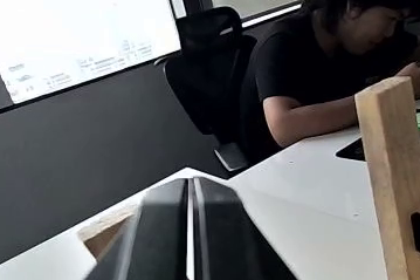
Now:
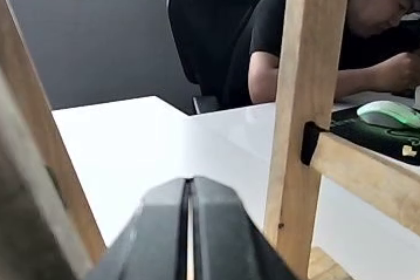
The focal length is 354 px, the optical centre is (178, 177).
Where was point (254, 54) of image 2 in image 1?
[266, 100]
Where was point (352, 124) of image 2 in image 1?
hidden
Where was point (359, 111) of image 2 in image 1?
hidden
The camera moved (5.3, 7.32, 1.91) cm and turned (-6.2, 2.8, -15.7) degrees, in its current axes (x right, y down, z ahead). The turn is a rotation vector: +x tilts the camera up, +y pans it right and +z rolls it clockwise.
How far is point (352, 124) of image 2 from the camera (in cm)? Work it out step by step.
Same point in image 1: hidden, so can't triangulate
Depth by eye ≈ 68.9 cm
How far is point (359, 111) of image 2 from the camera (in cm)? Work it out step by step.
Same point in image 1: hidden, so can't triangulate
Depth by eye ≈ 73.0 cm
